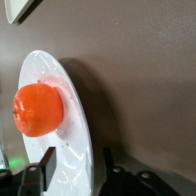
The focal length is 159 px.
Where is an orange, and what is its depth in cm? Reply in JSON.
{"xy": [37, 110], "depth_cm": 20.0}
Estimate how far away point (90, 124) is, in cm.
19.0
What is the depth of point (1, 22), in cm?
47.8
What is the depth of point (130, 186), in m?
0.10
